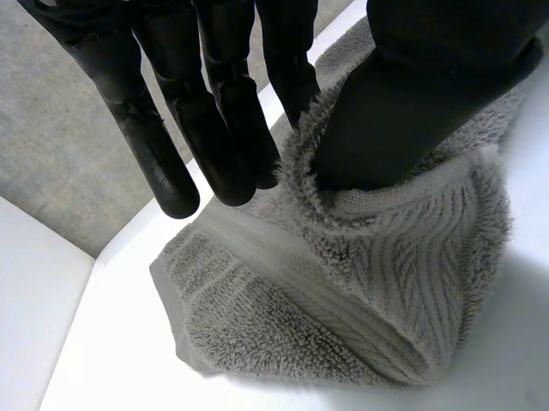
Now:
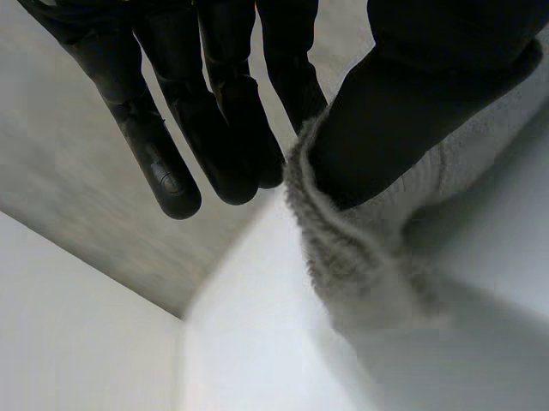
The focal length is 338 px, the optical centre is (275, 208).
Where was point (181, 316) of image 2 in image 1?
[96, 255]
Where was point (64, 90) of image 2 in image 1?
out of view
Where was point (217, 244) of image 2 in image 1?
[139, 191]
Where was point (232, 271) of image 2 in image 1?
[146, 218]
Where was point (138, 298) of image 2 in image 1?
[51, 233]
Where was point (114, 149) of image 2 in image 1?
[32, 77]
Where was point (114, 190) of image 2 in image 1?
[31, 121]
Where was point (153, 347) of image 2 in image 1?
[58, 281]
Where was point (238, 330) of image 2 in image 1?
[133, 273]
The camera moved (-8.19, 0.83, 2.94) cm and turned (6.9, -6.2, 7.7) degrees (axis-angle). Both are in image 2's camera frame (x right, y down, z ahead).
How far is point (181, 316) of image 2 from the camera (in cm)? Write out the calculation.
In image 1: (96, 255)
Lens distortion: small
With the camera's turn undone = (96, 255) rotated by (-6.9, 6.2, -7.7) degrees = (146, 315)
Parallax in x = 146 − 181 = -35 px
Pixels from centre = 146 − 275 = -129 px
Depth = (focal length × move right − pixels from centre × move ahead) / parallax = (338 × (-8.19) − (-129) × 2.94) / (-35) = (-2768.22 − (-379.26)) / (-35) = -2388.96 / (-35) = 68.3 cm
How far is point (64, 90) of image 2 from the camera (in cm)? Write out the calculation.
In image 1: out of view, so can't triangulate
Estimated depth ≈ 57.3 cm
